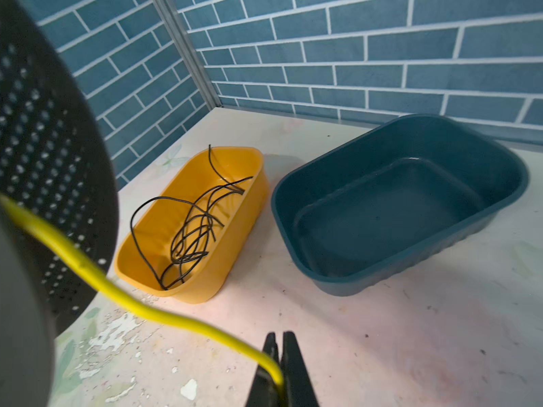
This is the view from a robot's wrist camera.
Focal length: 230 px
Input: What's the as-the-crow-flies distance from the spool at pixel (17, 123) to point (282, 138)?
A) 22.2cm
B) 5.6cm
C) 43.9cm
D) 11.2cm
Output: C) 43.9cm
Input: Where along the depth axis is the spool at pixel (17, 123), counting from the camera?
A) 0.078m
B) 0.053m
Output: A) 0.078m
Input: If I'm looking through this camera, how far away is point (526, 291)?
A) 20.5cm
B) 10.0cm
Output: A) 20.5cm
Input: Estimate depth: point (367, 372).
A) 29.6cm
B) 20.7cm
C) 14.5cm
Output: B) 20.7cm
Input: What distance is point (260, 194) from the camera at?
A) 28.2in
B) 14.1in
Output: B) 14.1in
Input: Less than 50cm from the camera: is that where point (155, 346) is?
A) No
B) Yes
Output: B) Yes
